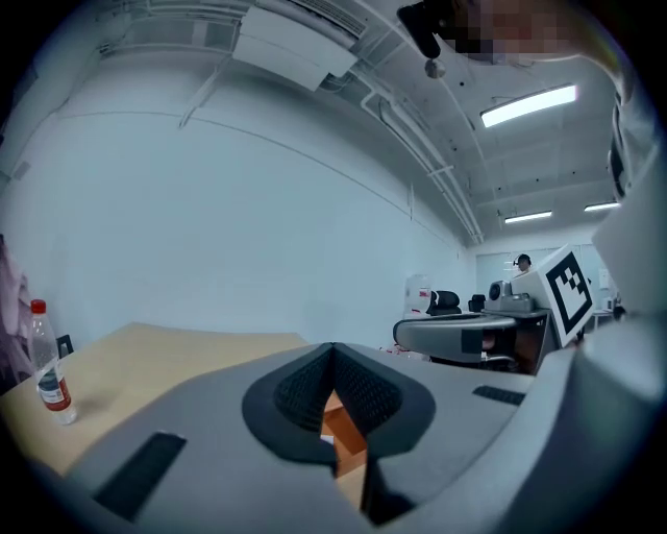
Of pixel <387, 148> and pixel <318, 201>, which sits deeper in the scene?
pixel <387, 148>
What is the depth separation between pixel <269, 280> and pixel <458, 159>, the farther of the two?
1.22 m, approximately.
Pixel <458, 159> and pixel <318, 201>: distance?
About 3.08 m, straight-line.
Report the depth value at pixel <220, 285>.
Roughly 0.79 m.
distance from camera to pixel <349, 280>?
Around 1.31 m.
